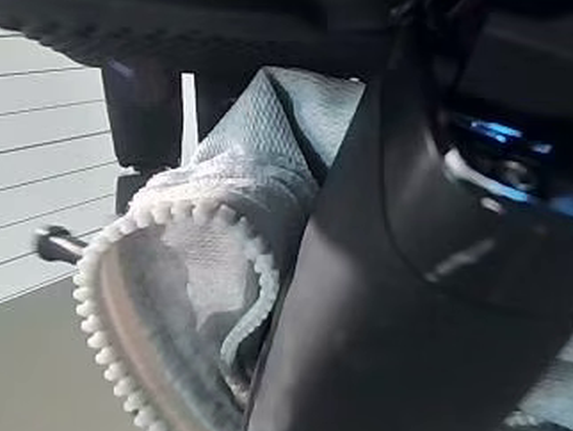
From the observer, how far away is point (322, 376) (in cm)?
7.6

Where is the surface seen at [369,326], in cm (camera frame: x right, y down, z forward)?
(1.0, 1.4, 6.9)

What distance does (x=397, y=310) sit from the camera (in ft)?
0.217

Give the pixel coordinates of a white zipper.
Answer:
(148, 351)

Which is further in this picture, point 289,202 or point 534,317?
point 289,202

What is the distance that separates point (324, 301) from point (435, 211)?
0.020 meters

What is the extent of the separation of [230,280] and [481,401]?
0.042m

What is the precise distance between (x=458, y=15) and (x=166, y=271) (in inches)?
2.57

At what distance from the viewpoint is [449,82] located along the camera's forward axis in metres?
0.060

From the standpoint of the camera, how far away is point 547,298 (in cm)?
6.1

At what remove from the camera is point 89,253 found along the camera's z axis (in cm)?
9.5

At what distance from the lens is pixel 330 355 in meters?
0.074

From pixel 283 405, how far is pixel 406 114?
48 mm

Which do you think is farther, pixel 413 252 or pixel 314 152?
pixel 314 152

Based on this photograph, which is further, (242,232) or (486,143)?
(242,232)

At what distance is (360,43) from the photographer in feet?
0.226

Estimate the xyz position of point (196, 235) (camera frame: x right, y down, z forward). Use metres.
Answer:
(-0.015, 0.003, 0.089)

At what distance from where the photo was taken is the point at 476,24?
0.188 feet
